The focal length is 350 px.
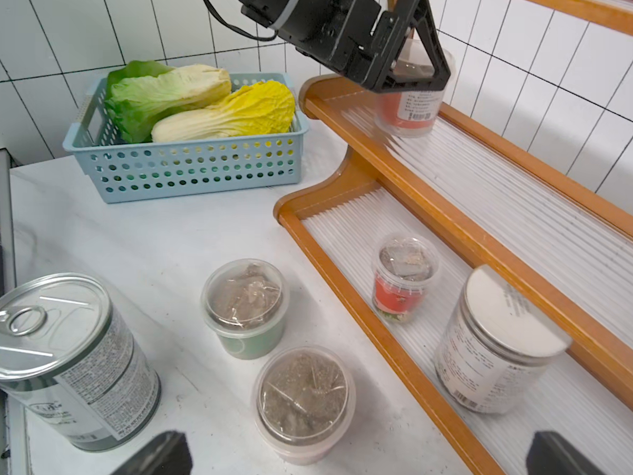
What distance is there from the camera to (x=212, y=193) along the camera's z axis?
549 mm

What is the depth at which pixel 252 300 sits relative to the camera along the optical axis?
1.137 feet

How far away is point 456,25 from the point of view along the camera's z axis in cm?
65.2

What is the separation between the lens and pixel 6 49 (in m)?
0.528

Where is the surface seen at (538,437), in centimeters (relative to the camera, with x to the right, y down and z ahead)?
(5.8, 4.9, 8.5)

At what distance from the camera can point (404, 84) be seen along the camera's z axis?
0.277 meters

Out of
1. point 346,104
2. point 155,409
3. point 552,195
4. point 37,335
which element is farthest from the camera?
point 346,104

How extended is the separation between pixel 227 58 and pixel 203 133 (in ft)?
0.724

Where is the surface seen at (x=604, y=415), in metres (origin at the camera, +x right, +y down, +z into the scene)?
(0.284, 0.163, 0.312)

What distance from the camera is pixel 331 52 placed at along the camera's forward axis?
0.254 m

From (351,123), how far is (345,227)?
0.157 m

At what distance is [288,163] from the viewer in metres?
0.536

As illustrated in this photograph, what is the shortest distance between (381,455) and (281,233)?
0.933ft

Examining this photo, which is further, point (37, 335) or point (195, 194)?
point (195, 194)

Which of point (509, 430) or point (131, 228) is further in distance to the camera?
point (131, 228)

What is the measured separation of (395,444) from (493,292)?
0.153 metres

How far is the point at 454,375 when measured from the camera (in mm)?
301

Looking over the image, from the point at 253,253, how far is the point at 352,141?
0.637 feet

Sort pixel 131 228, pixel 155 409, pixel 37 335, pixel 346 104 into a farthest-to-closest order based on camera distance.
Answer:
pixel 131 228 → pixel 346 104 → pixel 155 409 → pixel 37 335

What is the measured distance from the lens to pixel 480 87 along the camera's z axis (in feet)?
2.130

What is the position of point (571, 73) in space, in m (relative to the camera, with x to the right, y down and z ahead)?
(0.402, -0.241, 0.518)

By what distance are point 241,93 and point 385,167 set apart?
343 millimetres

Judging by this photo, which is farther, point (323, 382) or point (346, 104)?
point (346, 104)
